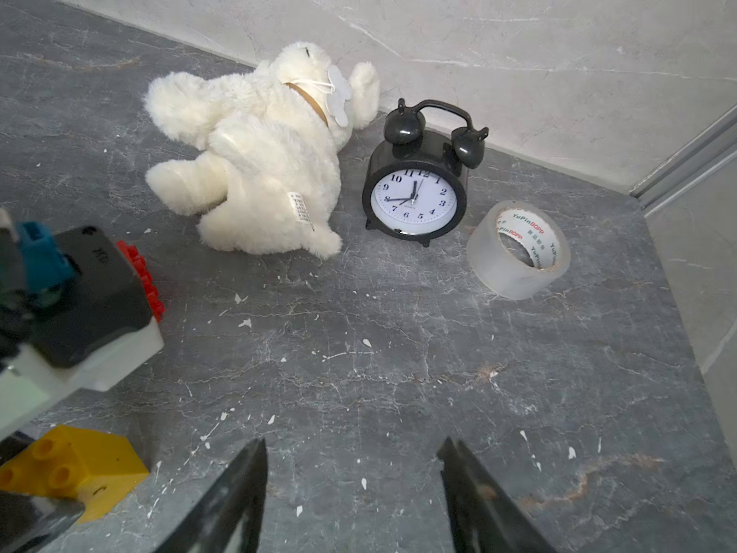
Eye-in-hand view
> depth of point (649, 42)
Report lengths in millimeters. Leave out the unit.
375
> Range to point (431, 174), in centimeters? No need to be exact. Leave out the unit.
27
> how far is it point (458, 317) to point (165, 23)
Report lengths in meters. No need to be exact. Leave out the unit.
0.56
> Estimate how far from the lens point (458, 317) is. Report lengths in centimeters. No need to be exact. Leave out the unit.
33
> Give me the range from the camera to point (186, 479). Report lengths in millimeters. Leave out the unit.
213
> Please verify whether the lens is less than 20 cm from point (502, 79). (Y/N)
N.
